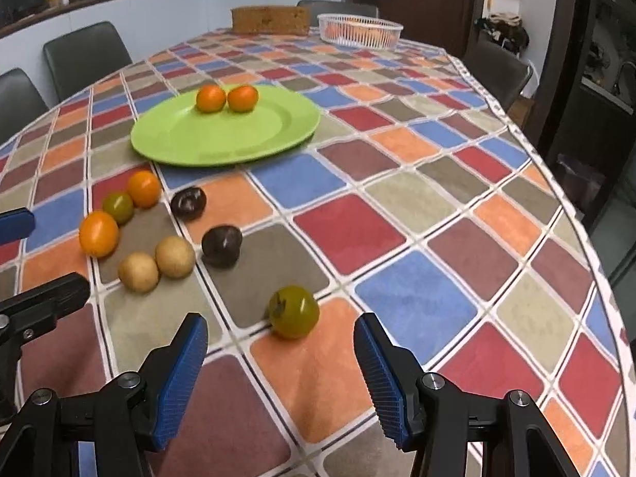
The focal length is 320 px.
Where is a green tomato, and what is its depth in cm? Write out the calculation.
Pixel: (291, 309)
Edge pixels: (283, 288), (304, 335)
Size in the image = sqrt((304 - 283)^2 + (335 - 288)^2) = 51 px
Real size: about 2.8 cm
Depth = focal length * real size / size in the image = 320 * 2.8 / 51 = 17.6 cm
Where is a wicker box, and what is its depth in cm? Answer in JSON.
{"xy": [248, 19], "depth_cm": 86.8}
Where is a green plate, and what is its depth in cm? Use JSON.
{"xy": [174, 133], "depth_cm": 34.8}
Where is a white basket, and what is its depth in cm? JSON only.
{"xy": [337, 29], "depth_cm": 75.3}
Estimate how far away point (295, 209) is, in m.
0.254
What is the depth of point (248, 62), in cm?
60.0
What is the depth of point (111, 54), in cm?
99.1
